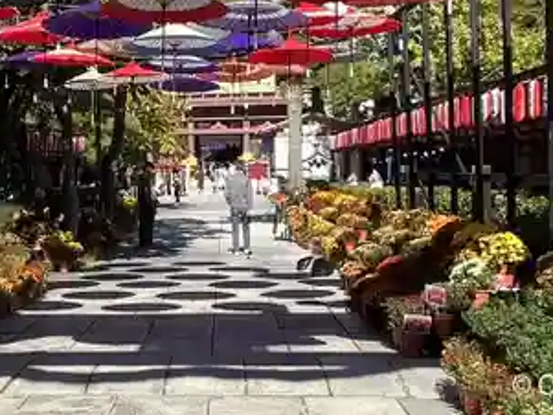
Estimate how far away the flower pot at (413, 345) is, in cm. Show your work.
Edges: (399, 340), (427, 340)
Actual span ≈ 22.8 cm
Span in the image = 427 - 399 = 28 px
Focal length ≈ 1170 px
Depth = focal length · actual span / span in the image = 1170 · 22.8 / 28 = 952.7 cm
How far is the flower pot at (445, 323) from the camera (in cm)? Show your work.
Edges: (444, 310), (444, 340)
Actual span ≈ 23.8 cm
Span in the image = 340 - 310 = 30 px
Depth = focal length · actual span / span in the image = 1170 · 23.8 / 30 = 928.2 cm
